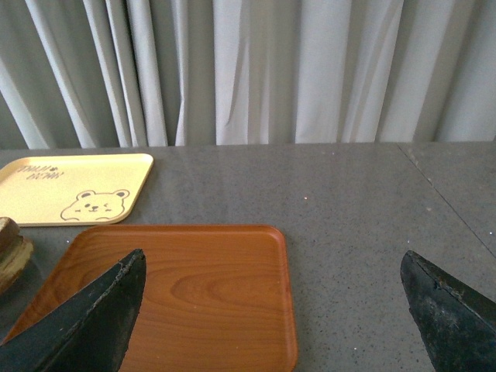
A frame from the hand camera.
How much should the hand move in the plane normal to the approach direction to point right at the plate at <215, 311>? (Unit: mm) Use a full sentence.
Aligning the claw with the plate at <215, 311> in the gripper's frame takes 46 mm to the left and 227 mm down.
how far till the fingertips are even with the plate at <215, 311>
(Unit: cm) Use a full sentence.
Along where the gripper points, the separation between its tips and the plate at <215, 311> is 15.9 cm.
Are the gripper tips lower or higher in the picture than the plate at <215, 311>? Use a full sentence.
The gripper tips are higher in the picture.
